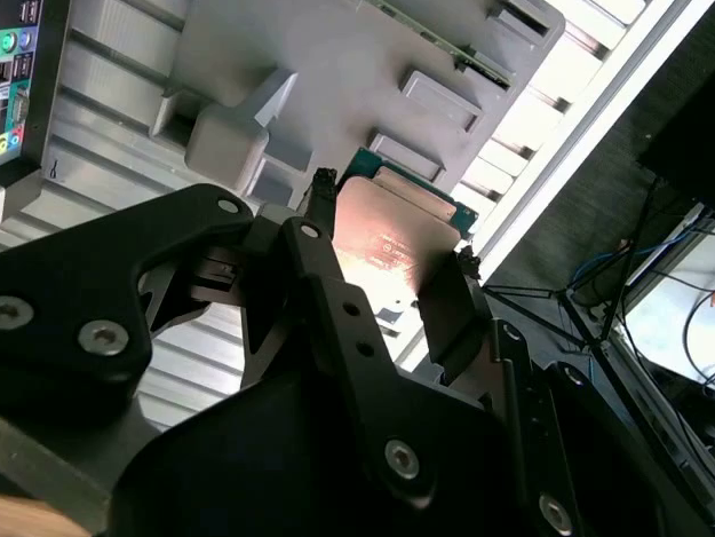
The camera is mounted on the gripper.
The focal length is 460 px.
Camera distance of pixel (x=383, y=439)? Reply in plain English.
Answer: The camera is 6.3 cm from pixel (x=383, y=439).
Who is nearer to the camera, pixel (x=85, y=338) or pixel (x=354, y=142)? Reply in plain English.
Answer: Looks like pixel (x=85, y=338).
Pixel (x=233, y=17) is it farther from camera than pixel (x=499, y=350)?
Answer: Yes.
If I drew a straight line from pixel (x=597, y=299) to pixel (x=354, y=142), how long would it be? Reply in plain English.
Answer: approx 130.6 cm
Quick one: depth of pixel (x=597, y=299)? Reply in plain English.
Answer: Pixel (x=597, y=299) sits about 139.1 cm away.
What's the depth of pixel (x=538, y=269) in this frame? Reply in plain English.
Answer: The camera is 139.8 cm from pixel (x=538, y=269).
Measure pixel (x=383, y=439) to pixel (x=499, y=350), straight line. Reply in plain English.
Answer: roughly 5.2 cm
